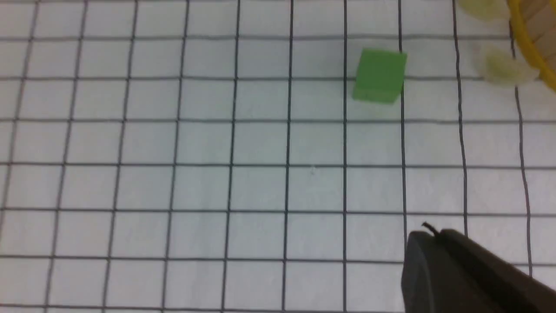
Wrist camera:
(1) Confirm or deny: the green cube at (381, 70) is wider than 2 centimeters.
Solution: yes
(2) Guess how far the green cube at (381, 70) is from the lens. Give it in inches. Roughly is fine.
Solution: 12 inches
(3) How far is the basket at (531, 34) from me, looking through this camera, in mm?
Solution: 319 millimeters
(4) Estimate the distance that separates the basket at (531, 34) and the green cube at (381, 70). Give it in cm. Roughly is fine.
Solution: 13 centimeters
